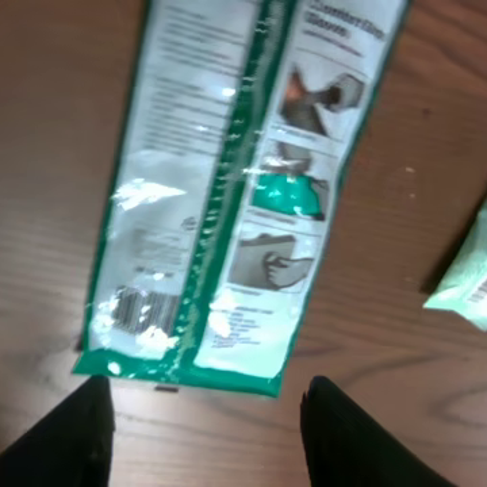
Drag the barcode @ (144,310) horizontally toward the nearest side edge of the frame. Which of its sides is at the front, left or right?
left
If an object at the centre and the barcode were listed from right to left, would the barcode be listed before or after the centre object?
after
